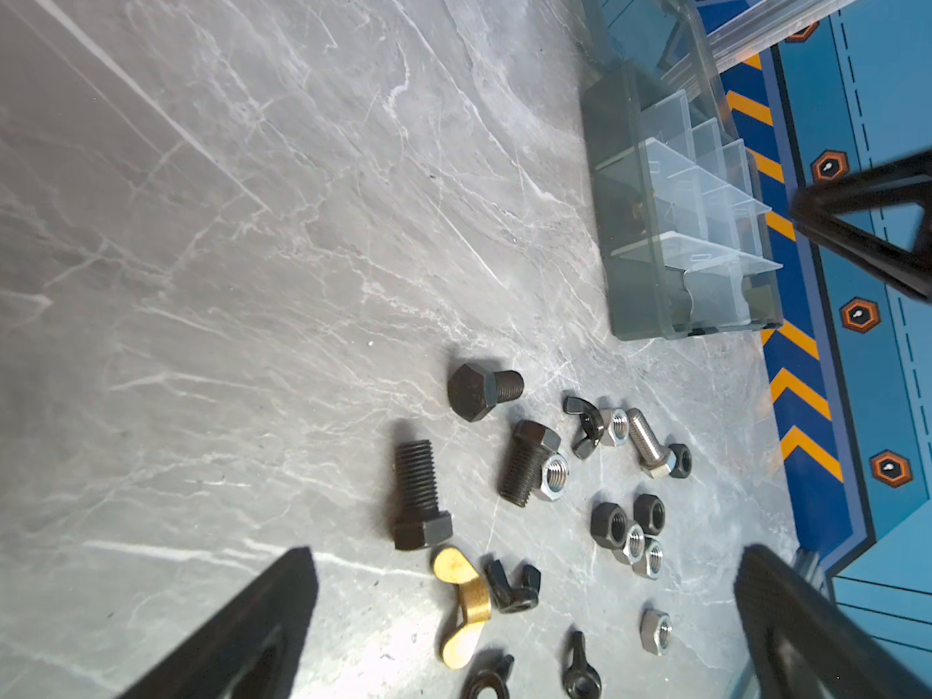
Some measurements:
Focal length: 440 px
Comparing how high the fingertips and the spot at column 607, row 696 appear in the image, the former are higher.
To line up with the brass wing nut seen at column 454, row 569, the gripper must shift left.
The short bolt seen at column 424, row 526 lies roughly 10 centimetres from the fingertips.
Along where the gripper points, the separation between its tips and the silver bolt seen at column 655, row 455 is 19 centimetres.
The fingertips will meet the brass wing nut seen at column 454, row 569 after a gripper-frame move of 3 centimetres left, 10 centimetres down and 7 centimetres forward.
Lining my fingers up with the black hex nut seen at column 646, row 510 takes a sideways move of 8 centimetres right.
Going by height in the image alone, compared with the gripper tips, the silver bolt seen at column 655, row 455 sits higher.
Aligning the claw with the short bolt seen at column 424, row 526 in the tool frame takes 4 centimetres left and 6 centimetres down.
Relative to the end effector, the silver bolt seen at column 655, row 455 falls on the right.
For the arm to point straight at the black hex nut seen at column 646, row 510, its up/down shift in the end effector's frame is 17 centimetres down.
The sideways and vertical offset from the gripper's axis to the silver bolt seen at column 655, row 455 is 9 centimetres right and 15 centimetres down.
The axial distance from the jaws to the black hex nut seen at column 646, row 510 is 16 centimetres.
